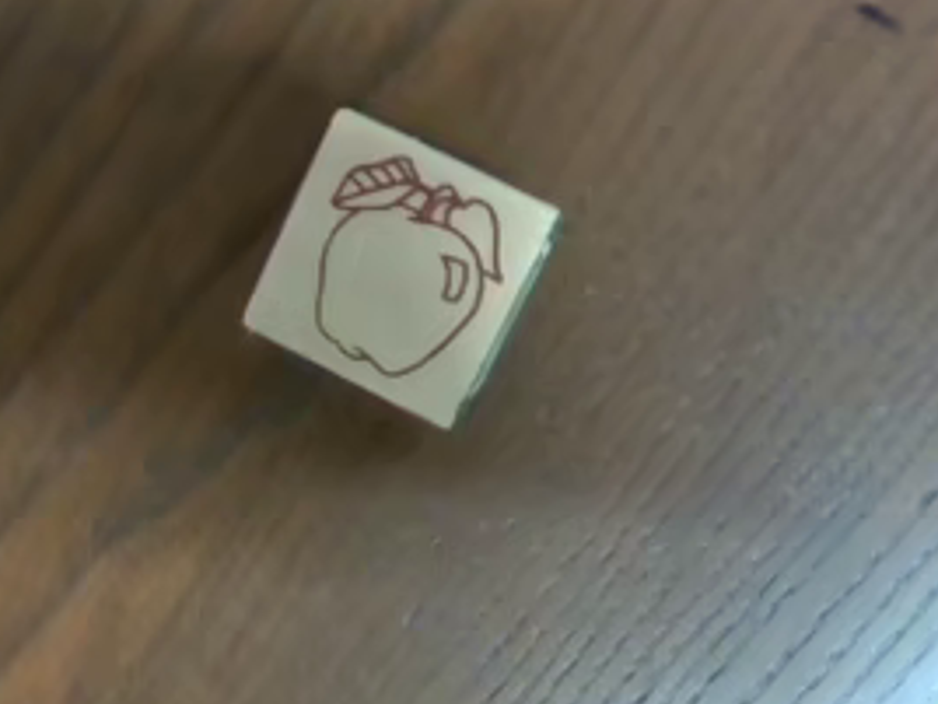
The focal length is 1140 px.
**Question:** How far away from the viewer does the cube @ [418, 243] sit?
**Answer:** 0.139 m

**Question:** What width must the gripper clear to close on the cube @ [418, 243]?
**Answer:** 0.030 m

